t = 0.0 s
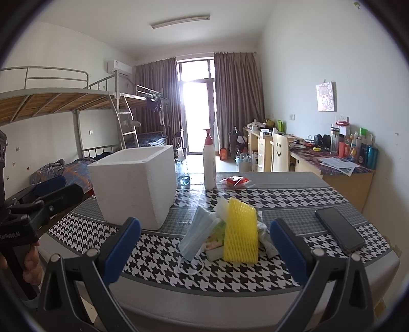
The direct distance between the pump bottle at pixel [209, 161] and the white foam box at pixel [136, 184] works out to 260 mm.
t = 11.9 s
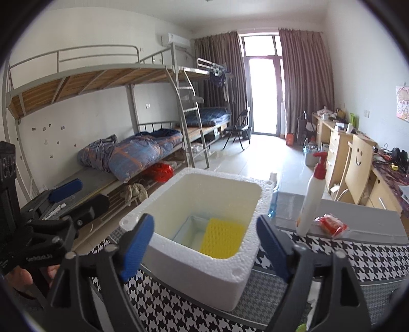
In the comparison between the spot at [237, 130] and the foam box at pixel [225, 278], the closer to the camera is the foam box at pixel [225, 278].
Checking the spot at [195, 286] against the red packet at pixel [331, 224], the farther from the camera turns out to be the red packet at pixel [331, 224].
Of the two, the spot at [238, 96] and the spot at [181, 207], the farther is the spot at [238, 96].
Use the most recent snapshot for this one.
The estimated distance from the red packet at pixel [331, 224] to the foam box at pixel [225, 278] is 345 mm.
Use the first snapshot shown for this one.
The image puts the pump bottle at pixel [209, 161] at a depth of 494 mm.
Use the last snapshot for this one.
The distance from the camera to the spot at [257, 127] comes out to 3685 mm.
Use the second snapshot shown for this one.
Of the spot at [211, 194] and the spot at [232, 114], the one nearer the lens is the spot at [211, 194].
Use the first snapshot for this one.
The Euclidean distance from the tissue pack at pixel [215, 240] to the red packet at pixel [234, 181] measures 278 mm.
